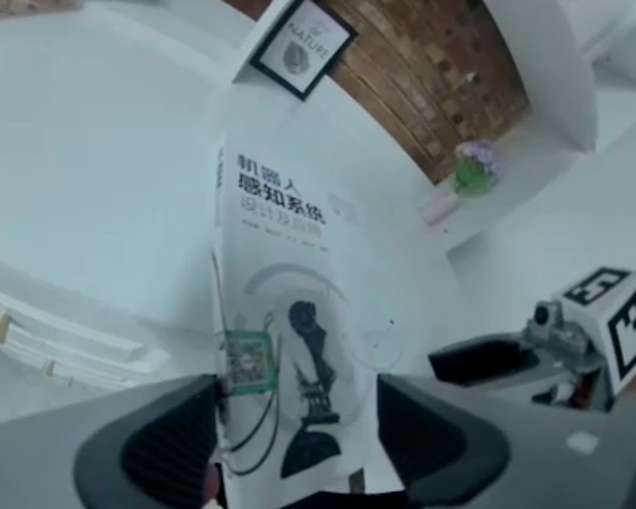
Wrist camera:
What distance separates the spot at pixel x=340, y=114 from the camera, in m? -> 0.565
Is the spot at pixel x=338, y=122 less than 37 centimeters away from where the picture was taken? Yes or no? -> No
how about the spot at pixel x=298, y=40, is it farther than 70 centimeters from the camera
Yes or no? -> No
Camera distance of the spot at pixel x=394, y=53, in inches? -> 20.4
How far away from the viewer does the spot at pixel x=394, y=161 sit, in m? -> 0.687
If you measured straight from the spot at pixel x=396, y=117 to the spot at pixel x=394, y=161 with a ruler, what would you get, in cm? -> 14.0
